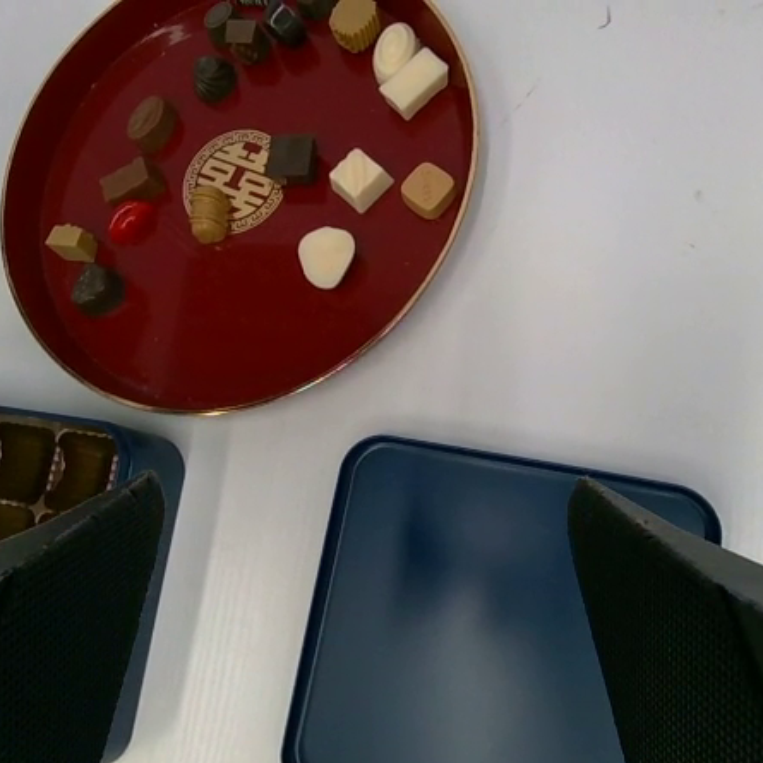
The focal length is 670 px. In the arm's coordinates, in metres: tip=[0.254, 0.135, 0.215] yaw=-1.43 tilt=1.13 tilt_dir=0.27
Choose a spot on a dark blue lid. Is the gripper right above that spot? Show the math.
Dark blue lid: pixel (450, 702)
Spot straight below the gripper: (474, 537)
Gap right in the image ~ -0.014 m
Gap up in the image ~ -0.079 m
Image right, in the arm's axes = (cos(yaw), sin(yaw)) = (cos(-1.43), sin(-1.43)) = (0.140, -0.990)
Image up, in the arm's axes = (-sin(yaw), cos(yaw)) = (0.990, 0.140)
Move = gap right * image right + gap up * image up = -0.014 * (0.140, -0.990) + (-0.079) * (0.990, 0.140) = (-0.080, 0.003) m
Target = tip + move = (0.254, 0.135) + (-0.080, 0.003) = (0.174, 0.138) m
Distance to move = sqrt((-0.080)**2 + 0.003**2) = 0.080 m
Lined up (within 0.02 m)? 0.080 >= 0.02, so no
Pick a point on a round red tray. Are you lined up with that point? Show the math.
Round red tray: pixel (222, 326)
Spot straight below the gripper: (474, 537)
Gap right in the image ~ -0.143 m
Gap up in the image ~ 0.122 m
Image right, in the arm's axes = (cos(yaw), sin(yaw)) = (cos(-1.43), sin(-1.43)) = (0.140, -0.990)
Image up, in the arm's axes = (-sin(yaw), cos(yaw)) = (0.990, 0.140)
Move = gap right * image right + gap up * image up = -0.143 * (0.140, -0.990) + 0.122 * (0.990, 0.140) = (0.101, 0.159) m
Target = tip + move = (0.254, 0.135) + (0.101, 0.159) = (0.355, 0.294) m
Distance to move = sqrt(0.101**2 + 0.159**2) = 0.188 m
Lined up (within 0.02 m)? 0.188 >= 0.02, so no
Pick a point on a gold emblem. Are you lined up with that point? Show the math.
Gold emblem: pixel (228, 163)
Spot straight below the gripper: (474, 537)
Gap right in the image ~ -0.144 m
Gap up in the image ~ 0.229 m
Image right, in the arm's axes = (cos(yaw), sin(yaw)) = (cos(-1.43), sin(-1.43)) = (0.140, -0.990)
Image up, in the arm's axes = (-sin(yaw), cos(yaw)) = (0.990, 0.140)
Move = gap right * image right + gap up * image up = -0.144 * (0.140, -0.990) + 0.229 * (0.990, 0.140) = (0.207, 0.175) m
Target = tip + move = (0.254, 0.135) + (0.207, 0.175) = (0.461, 0.310) m
Distance to move = sqrt(0.207**2 + 0.175**2) = 0.271 m
Lined up (within 0.02 m)? 0.271 >= 0.02, so no
